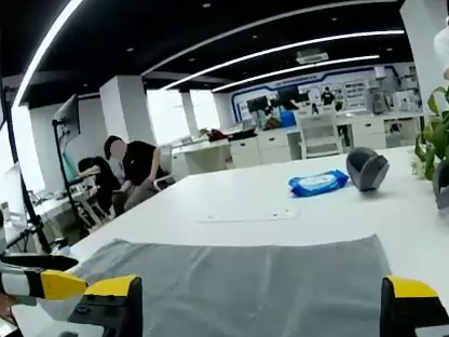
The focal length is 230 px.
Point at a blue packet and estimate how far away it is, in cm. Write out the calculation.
Location: (330, 180)
Edge pixels: (291, 188), (348, 178)
Size in the image = √((348 - 291)² + (188 - 178)²) = 58 px
Actual size ≈ 17.4 cm
Distance = focal length × actual size / size in the image = 230 × 17.4 / 58 = 69.0 cm
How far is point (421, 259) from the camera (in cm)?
27.3
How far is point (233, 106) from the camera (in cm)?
622.9
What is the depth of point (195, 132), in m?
5.768
